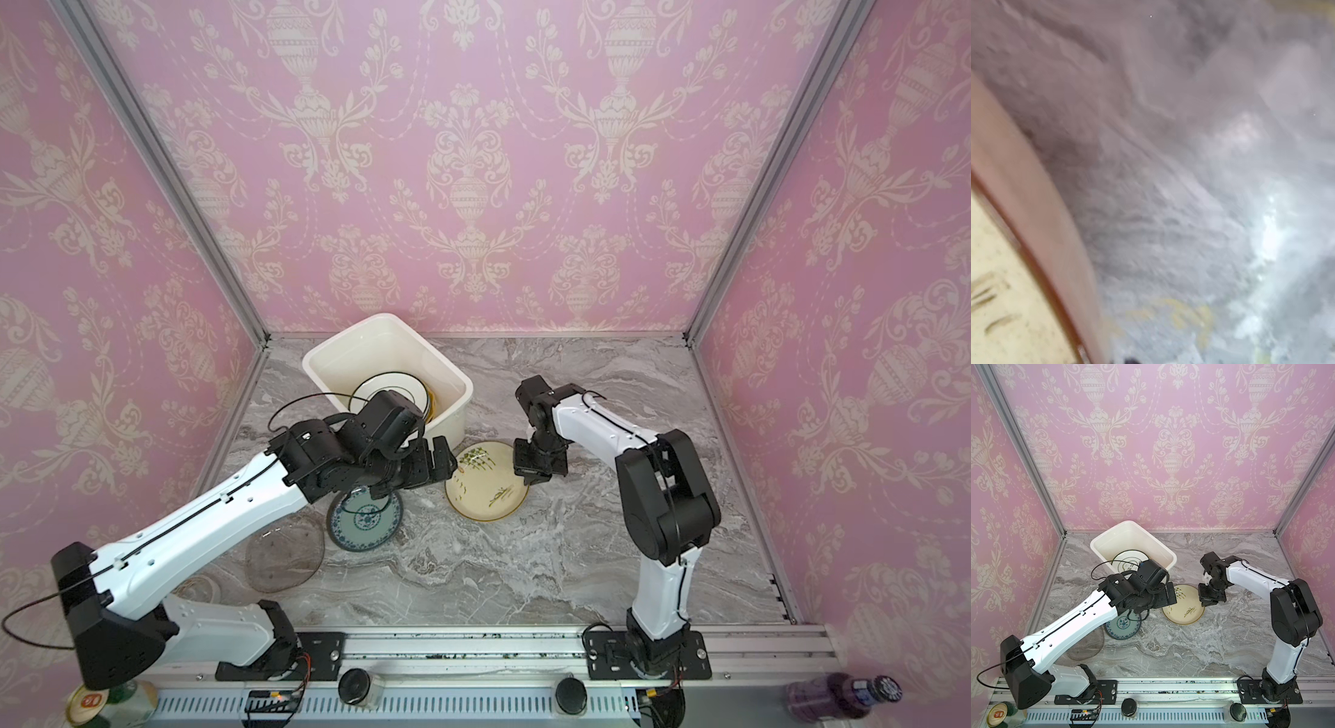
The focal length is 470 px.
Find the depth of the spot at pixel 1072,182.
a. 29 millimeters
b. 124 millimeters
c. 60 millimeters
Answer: b. 124 millimeters
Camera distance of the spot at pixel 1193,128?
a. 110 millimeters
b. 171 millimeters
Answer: a. 110 millimeters
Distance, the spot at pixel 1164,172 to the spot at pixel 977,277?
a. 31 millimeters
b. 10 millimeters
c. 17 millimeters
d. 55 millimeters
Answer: d. 55 millimeters
